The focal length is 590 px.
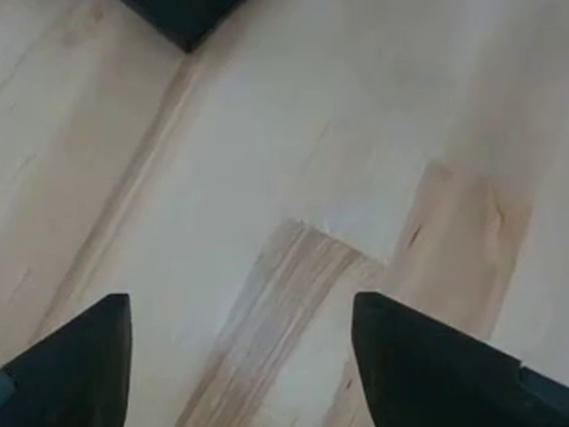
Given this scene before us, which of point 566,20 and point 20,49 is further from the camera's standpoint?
point 566,20

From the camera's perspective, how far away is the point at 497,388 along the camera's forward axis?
0.073 metres

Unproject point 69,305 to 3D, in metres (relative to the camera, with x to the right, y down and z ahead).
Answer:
(-0.074, 0.031, 0.191)

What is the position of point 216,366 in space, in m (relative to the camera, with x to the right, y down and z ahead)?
(-0.023, 0.052, 0.197)

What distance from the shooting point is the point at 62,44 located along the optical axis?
216 millimetres

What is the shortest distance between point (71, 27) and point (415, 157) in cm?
14.3

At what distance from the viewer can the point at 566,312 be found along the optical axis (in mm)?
231

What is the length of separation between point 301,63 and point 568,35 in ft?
0.388

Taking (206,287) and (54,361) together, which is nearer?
(54,361)

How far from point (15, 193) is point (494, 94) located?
19.2cm

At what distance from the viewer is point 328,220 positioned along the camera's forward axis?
220mm

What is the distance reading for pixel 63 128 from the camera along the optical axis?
20.7 cm

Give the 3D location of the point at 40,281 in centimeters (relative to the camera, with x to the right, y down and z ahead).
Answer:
(-8.4, 2.4, 19.0)

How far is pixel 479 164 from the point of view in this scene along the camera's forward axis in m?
0.241

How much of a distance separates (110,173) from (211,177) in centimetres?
3.7

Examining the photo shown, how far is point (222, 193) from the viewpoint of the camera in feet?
0.702

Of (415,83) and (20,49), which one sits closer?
(20,49)

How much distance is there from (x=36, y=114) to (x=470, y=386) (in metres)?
0.184

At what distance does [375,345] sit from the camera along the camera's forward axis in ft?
0.321

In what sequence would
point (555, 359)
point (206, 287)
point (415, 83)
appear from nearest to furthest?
point (206, 287), point (555, 359), point (415, 83)

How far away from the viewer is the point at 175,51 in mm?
226

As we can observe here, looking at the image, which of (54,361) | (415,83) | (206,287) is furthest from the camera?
(415,83)

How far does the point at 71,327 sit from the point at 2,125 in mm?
146
